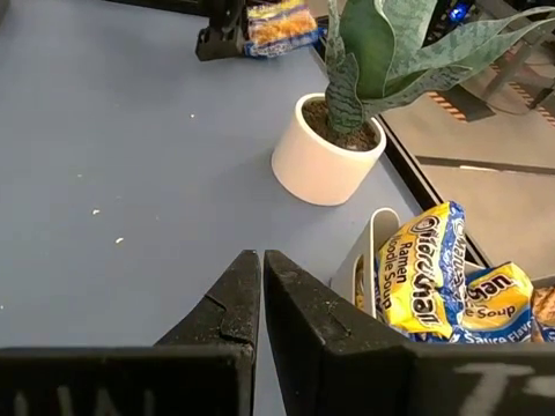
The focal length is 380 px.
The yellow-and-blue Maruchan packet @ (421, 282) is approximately 5.8 cm in width.
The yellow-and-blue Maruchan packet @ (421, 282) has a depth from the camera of 23.7 cm.
